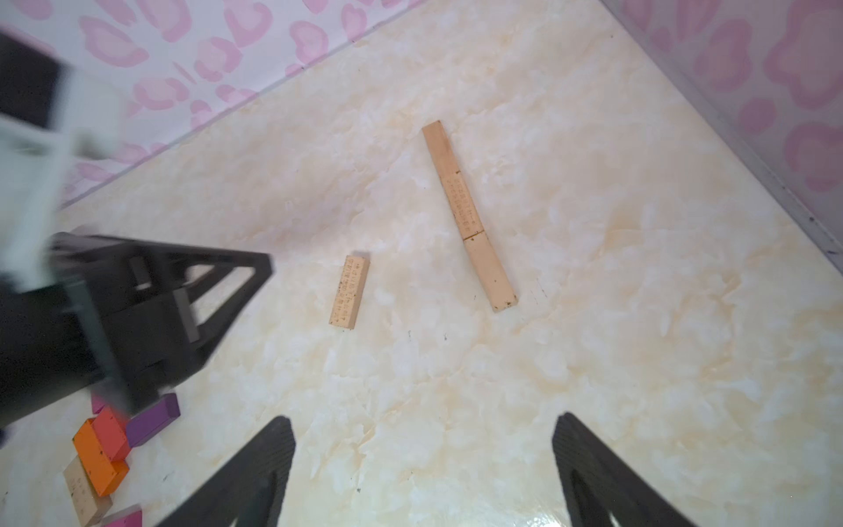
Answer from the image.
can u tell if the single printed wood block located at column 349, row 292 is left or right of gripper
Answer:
The answer is left.
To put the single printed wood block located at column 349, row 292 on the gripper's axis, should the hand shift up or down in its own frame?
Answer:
It's down in the gripper's frame.
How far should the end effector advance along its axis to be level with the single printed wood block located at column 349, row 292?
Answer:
Estimated 217 mm.
